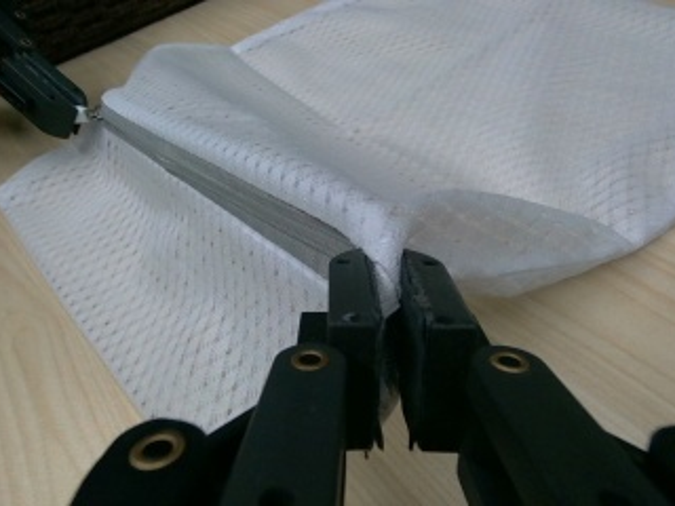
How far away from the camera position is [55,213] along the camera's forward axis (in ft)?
0.789

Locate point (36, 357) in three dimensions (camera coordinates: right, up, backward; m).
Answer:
(-0.121, -0.042, -0.183)

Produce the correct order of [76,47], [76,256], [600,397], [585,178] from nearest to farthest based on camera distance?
1. [600,397]
2. [585,178]
3. [76,256]
4. [76,47]

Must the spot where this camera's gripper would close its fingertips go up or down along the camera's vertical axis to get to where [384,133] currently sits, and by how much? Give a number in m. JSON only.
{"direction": "up", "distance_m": 0.068}

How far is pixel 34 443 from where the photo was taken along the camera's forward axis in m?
0.158

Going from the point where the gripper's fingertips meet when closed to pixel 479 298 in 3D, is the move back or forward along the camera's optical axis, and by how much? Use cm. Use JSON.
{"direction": "forward", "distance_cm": 5.5}

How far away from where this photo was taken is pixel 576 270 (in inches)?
6.51

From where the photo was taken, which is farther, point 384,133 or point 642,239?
point 384,133

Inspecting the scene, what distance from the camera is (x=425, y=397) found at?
0.244ft

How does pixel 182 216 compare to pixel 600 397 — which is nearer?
pixel 600 397

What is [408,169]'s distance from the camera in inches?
8.46

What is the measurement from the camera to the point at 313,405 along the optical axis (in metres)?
0.060

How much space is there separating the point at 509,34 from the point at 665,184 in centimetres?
14.3

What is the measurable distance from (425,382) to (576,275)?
0.389ft

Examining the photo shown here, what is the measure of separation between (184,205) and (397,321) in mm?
156

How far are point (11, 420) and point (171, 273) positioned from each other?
0.078m

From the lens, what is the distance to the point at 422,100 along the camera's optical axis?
0.250 metres

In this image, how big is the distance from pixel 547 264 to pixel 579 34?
0.183 m

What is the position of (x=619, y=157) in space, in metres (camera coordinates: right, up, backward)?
(0.122, 0.042, -0.198)

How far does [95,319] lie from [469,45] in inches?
10.01

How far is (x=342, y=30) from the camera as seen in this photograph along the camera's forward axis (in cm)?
32.1

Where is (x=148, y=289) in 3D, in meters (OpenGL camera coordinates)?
(-0.080, -0.016, -0.194)

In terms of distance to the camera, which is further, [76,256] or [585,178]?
[76,256]

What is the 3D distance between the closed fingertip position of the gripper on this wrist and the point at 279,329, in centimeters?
6.7

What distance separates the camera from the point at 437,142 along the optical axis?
8.88 inches

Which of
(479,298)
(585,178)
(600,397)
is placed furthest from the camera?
(585,178)

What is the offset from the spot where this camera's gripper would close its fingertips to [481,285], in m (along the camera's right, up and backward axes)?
(0.040, -0.005, -0.042)
